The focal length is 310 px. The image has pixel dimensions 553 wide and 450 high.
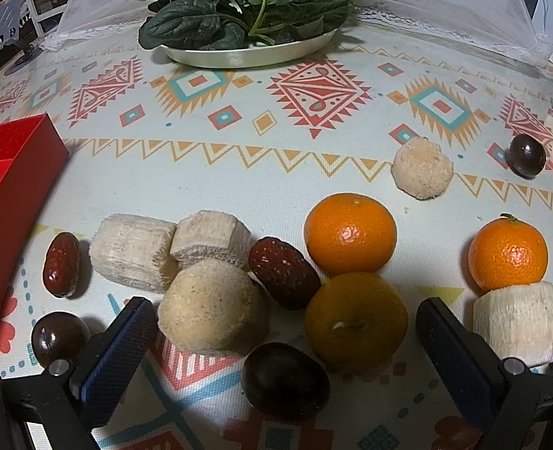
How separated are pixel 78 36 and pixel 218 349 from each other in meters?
0.455

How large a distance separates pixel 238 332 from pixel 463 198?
0.435 ft

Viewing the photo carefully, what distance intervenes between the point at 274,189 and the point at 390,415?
4.46 inches

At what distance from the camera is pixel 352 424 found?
0.300 feet

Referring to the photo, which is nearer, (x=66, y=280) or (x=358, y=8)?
(x=66, y=280)

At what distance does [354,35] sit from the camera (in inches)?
10.16

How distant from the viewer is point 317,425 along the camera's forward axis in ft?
0.302

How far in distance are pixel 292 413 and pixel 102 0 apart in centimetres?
50.5

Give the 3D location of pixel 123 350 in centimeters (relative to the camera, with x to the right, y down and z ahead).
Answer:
(-4.9, 4.0, 8.3)

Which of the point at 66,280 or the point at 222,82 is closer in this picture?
the point at 66,280

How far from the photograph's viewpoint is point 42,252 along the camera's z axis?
13.2 centimetres

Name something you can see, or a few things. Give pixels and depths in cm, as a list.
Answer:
- red date [285, 272]: 10.8 cm
- dark cherry [286, 380]: 8.1 cm
- pale round chunk [212, 307]: 9.3 cm

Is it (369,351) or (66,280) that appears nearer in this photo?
(369,351)

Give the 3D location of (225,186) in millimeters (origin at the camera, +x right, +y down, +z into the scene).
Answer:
(-26, -19, 152)

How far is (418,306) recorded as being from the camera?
115 millimetres

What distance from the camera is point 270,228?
13.8 cm

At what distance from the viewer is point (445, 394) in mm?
93

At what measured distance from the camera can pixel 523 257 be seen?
9.1 cm
